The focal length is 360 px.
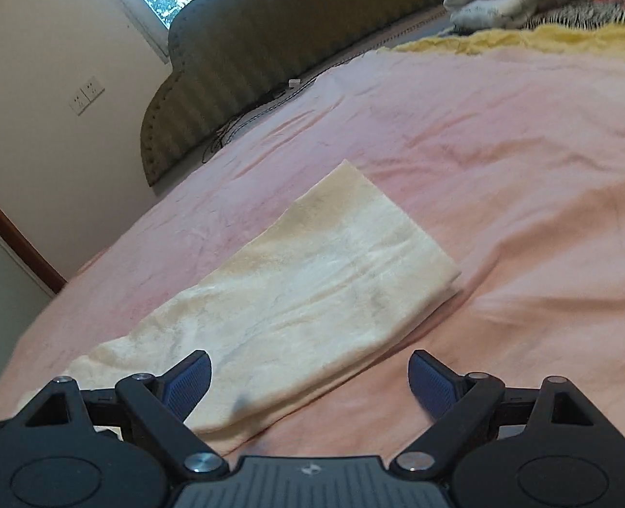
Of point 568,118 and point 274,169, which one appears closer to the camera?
point 568,118

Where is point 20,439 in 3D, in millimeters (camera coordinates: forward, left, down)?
(47, 59, 36)

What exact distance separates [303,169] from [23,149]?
1.67 m

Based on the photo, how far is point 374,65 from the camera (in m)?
0.62

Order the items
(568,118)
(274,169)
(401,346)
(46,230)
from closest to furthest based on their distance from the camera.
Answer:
(401,346), (568,118), (274,169), (46,230)

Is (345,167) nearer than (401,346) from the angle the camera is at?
No

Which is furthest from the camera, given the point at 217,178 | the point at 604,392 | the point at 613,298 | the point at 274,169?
the point at 217,178

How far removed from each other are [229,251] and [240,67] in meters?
1.28

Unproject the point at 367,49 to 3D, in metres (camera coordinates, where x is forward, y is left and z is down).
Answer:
(1.330, -0.229, -0.857)

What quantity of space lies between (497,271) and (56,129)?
1792 millimetres

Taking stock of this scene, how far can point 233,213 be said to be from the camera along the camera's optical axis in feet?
1.43

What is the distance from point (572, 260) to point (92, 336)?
1.780ft

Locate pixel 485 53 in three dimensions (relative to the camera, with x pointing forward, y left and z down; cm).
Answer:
(40.2, -23.7, -27.9)

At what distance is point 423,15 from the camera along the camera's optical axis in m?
1.32

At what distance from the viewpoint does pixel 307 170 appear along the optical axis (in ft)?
1.31

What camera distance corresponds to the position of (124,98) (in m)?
1.33

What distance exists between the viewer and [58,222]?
1.47 metres

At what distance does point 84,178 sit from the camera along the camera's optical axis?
4.668 ft

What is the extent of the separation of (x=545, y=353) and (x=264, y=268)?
0.673 feet

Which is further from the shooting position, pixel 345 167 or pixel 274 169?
pixel 274 169

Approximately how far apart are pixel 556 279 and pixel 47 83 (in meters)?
1.86

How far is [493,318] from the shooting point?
0.15 metres

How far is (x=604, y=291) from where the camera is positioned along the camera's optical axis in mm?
117
